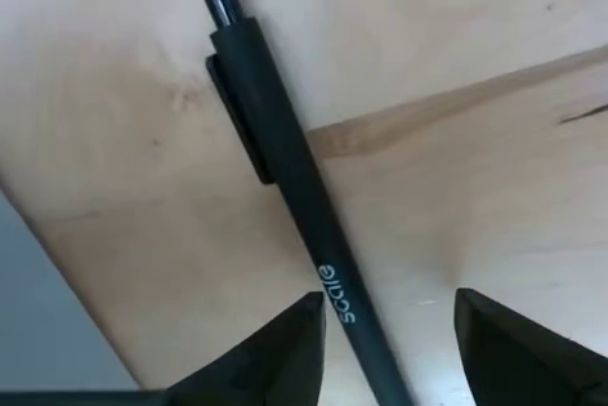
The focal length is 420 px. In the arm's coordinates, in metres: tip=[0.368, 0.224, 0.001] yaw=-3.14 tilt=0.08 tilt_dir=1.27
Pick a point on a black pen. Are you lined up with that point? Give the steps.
Black pen: at (244, 71)
Where the gripper would land: (387, 299)
Error right in the picture ≈ -0.031 m
Error up in the picture ≈ 0.058 m
Picture right, in the arm's axes = (cos(yaw), sin(yaw)) = (cos(-3.14), sin(-3.14)) = (-1.000, -0.002)
Picture up, in the arm's axes = (-sin(yaw), cos(yaw)) = (0.002, -1.000)
Move = error right × picture right + error up × picture up = -0.031 × (-1.000, -0.002) + 0.058 × (0.002, -1.000) = (0.031, -0.058) m
Target = tip + move = (0.368, 0.224) + (0.031, -0.058) = (0.399, 0.166) m
Length of the move = √(0.031² + (-0.058)²) = 0.066 m
Lined up (within 0.02 m)? 0.066 ≥ 0.02, so no
